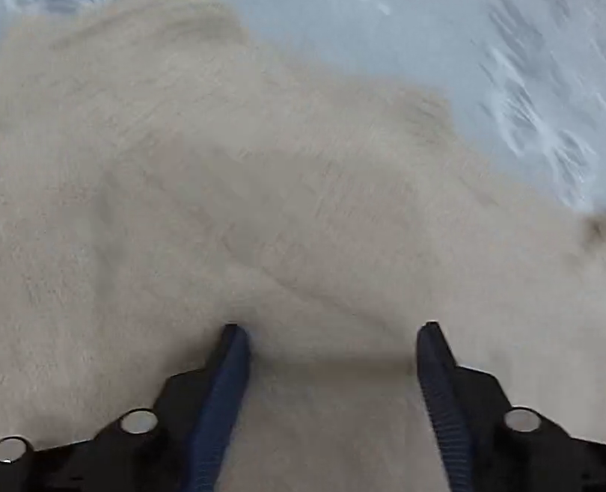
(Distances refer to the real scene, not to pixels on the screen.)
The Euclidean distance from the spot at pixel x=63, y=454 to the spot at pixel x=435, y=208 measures 16.0cm.
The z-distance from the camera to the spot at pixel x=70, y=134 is 13.4cm.
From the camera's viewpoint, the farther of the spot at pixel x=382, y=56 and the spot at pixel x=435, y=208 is the spot at pixel x=382, y=56.
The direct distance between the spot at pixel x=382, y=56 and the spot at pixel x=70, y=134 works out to 15.8cm.
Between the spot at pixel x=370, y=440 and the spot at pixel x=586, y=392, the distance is 13.8cm.
